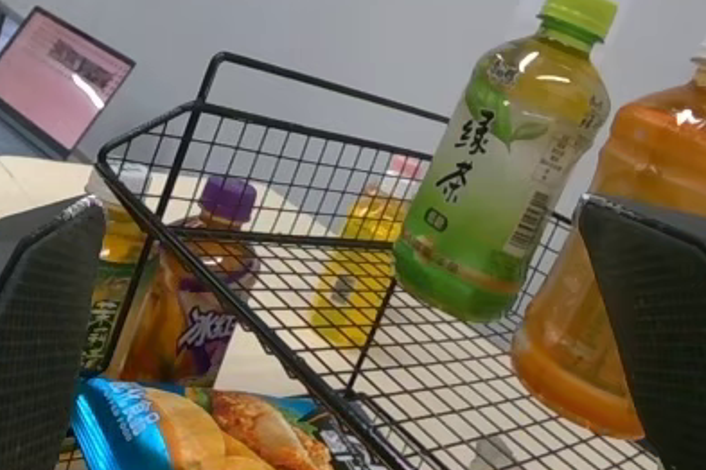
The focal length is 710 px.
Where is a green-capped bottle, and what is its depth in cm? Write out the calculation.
Position in the image: (530, 113)
Edge pixels: (453, 119), (567, 176)
Apparent size = √((567 − 453)² + (176 − 119)²) = 127 px
True size ≈ 5.1 cm
Distance from the camera = focal length × true size / apparent size = 710 × 5.1 / 127 = 28.5 cm
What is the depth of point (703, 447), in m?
0.07
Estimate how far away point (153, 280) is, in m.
0.39
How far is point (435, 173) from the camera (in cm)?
30.2
